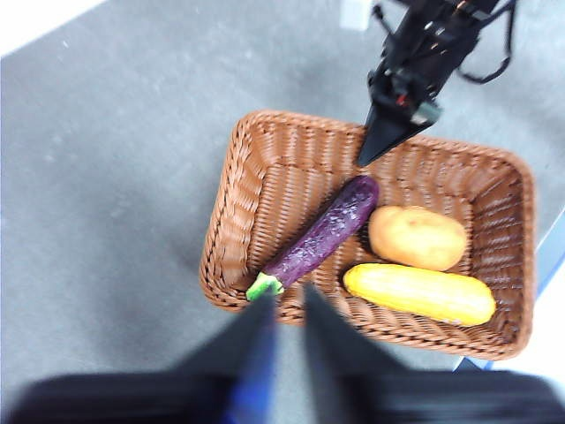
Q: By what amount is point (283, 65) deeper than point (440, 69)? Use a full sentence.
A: Relative to the camera, point (283, 65) is deeper than point (440, 69) by 28.9 centimetres.
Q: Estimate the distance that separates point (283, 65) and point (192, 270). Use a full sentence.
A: Point (283, 65) and point (192, 270) sit about 35.8 centimetres from each other.
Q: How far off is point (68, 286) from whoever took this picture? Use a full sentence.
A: The range from the camera to point (68, 286) is 46.5 centimetres.
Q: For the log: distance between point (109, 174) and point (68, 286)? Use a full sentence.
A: Between point (109, 174) and point (68, 286), the distance is 15.7 centimetres.
